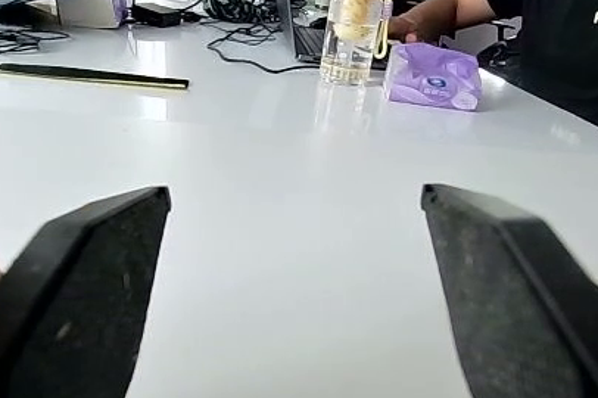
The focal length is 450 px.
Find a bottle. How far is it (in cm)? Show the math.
Position in the image: (360, 5)
Edge pixels: (330, 9), (388, 18)
Span in pixels = √((388 - 330)² + (18 - 9)²) = 59 px
Real span ≈ 8.4 cm
Distance = focal length × real span / span in pixels = 450 × 8.4 / 59 = 64.1 cm
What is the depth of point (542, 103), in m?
0.72
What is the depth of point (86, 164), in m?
0.33
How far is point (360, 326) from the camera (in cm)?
21.9
